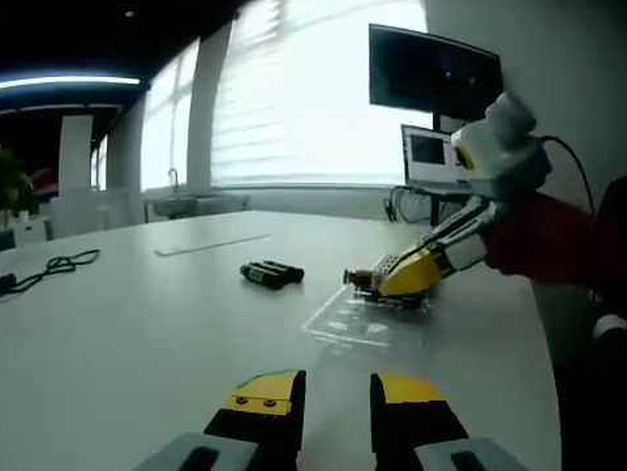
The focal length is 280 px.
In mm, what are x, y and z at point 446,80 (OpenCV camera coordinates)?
(598, -754, 1041)

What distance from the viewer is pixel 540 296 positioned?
0.881 meters

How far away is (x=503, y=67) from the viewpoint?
92.4 centimetres

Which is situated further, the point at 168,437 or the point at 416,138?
the point at 416,138

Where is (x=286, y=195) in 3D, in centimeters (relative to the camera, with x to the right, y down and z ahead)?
(-19.1, -28.2, 190.1)

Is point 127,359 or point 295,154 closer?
point 127,359

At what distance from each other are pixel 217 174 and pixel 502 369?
2.557 meters

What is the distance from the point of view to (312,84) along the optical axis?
169.7cm

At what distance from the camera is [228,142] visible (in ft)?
7.438

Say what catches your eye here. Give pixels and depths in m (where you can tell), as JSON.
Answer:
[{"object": "bottle", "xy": [363, 278], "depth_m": 0.274}, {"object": "white table", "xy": [104, 343], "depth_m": 0.196}, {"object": "black cable", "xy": [1, 287]}, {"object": "clear plastic box", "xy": [359, 322]}]

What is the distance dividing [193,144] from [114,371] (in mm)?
2812

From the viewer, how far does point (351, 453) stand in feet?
0.346

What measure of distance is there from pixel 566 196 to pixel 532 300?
920 millimetres

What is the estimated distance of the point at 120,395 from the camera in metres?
0.133

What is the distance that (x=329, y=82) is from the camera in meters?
1.624

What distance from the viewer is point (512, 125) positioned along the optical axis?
0.159 m

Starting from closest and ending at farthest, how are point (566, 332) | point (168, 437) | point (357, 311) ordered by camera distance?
point (168, 437), point (357, 311), point (566, 332)

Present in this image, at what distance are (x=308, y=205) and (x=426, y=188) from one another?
3.231 feet
